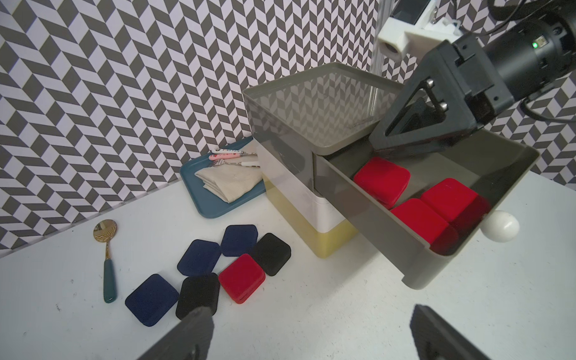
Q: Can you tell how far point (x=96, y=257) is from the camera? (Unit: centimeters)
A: Roughly 42.2 cm.
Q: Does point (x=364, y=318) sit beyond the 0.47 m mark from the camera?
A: No.
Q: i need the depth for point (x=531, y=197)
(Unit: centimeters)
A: Roughly 41.2 cm.
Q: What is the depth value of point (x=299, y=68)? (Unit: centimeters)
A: Roughly 60.1 cm.
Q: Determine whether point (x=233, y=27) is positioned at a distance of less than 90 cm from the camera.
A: Yes.
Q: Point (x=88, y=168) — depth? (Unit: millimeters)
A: Roughly 460 mm.
